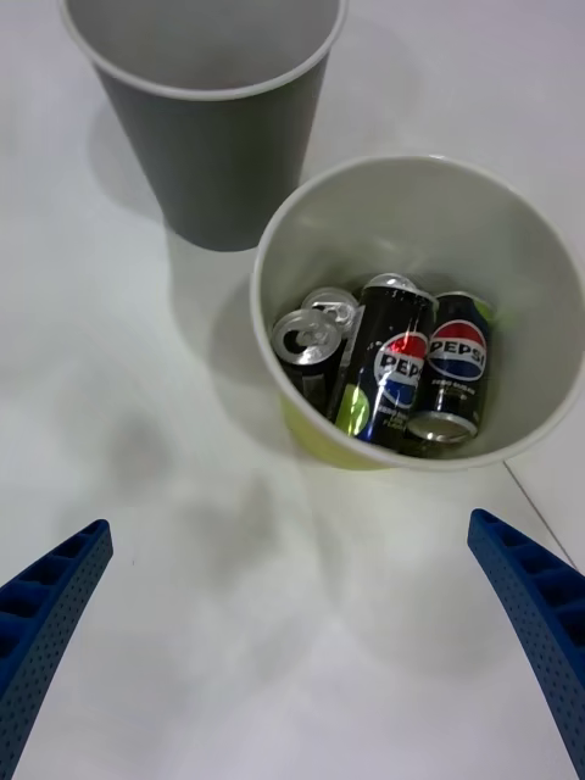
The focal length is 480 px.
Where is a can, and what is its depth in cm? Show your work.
Location: (453, 383)
Opposite edges: (439, 442), (473, 296)
Size in pixels = √((473 - 439)² + (442 - 296)²) = 150 px
Real size ≈ 11.4 cm
Depth = focal length · real size / size in pixels = 480 · 11.4 / 150 = 36.5 cm
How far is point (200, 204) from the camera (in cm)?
45.5
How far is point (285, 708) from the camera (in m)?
0.417
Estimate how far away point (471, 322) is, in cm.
35.3
